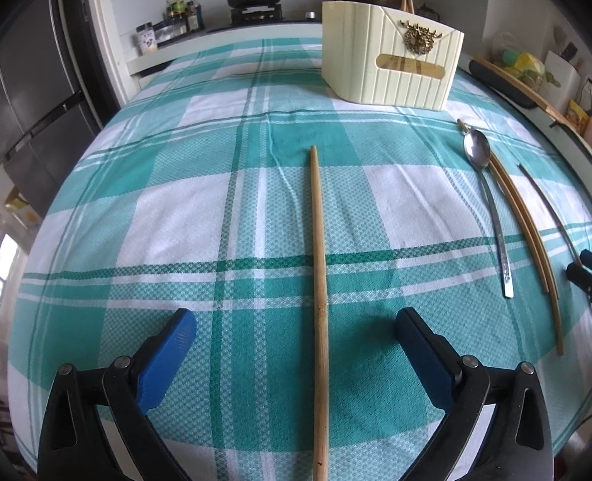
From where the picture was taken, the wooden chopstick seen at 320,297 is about 11.3cm away.
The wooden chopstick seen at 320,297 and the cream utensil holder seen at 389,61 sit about 25.0cm from each other.
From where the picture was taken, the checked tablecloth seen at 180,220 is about 14.6cm away.
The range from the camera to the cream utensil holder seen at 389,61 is 19.0cm.
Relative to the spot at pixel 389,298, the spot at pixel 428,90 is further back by 10.4cm.
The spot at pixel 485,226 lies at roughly 13.8cm from the camera.
